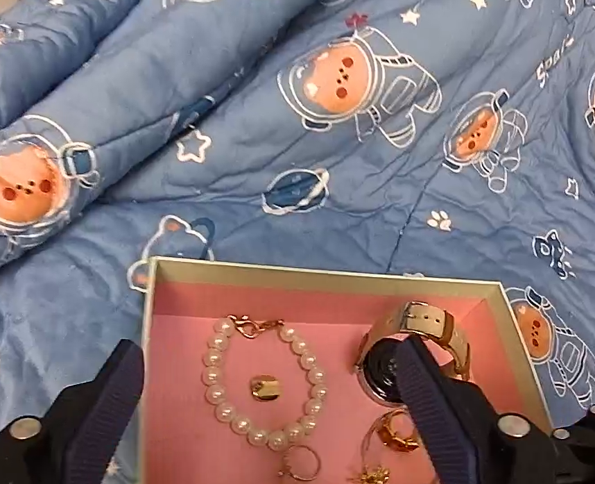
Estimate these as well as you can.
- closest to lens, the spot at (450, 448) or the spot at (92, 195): the spot at (450, 448)
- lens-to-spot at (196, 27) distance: 212 mm
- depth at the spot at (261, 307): 217 mm
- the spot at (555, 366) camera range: 269 mm
